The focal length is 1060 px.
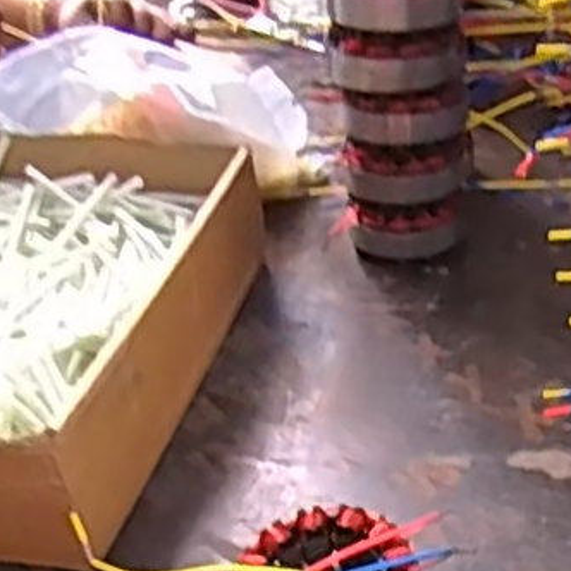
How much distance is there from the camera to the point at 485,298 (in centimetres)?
71.3

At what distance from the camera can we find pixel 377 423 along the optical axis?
0.62 metres

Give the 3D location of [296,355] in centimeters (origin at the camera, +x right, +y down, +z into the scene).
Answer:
(0.8, 4.5, 68.4)

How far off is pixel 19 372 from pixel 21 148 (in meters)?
0.24

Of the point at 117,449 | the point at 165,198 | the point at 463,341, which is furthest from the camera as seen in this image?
the point at 165,198

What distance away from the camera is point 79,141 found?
0.78 metres

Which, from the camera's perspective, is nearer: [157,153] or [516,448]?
[516,448]

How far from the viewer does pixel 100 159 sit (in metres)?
0.77

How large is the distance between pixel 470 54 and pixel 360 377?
286mm

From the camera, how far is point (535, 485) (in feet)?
1.81

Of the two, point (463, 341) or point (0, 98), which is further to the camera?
point (0, 98)

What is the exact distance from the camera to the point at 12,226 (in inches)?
29.48

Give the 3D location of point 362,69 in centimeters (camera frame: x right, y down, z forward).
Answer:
(5.1, -13.7, 70.2)

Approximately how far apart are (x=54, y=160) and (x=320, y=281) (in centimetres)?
20.0

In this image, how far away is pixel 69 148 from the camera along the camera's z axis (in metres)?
0.78

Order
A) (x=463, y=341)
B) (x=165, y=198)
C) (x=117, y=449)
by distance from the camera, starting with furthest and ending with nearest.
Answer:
(x=165, y=198) > (x=463, y=341) > (x=117, y=449)

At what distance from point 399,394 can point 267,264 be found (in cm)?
18.3

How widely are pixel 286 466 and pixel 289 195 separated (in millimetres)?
295

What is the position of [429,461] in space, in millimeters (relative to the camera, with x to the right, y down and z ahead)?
(79, 98, 581)

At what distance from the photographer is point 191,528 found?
0.57 meters

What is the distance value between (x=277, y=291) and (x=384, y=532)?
0.942 feet

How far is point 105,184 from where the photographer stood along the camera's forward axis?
0.76m
